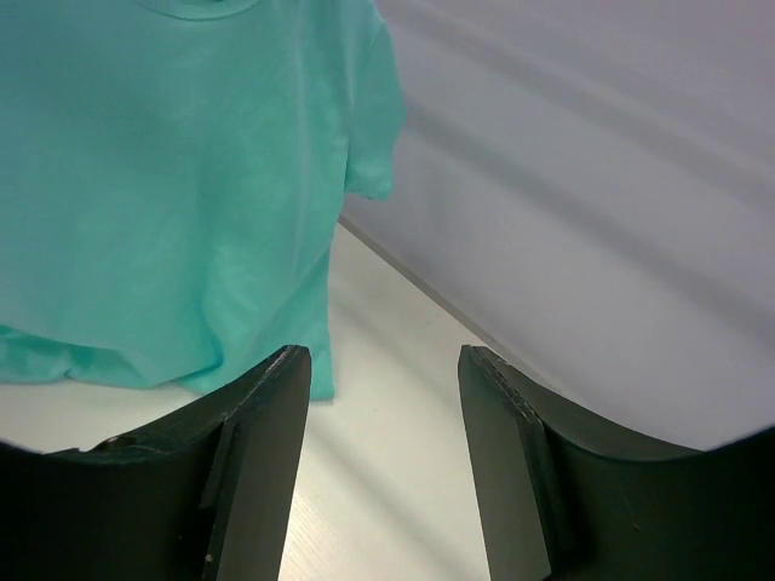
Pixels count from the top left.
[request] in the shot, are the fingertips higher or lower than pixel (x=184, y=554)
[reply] higher
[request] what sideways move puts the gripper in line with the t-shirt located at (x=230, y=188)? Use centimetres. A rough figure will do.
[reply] left 15 centimetres
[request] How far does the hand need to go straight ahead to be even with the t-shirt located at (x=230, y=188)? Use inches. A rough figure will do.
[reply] 12 inches
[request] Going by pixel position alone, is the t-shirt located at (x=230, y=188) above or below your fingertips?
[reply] above
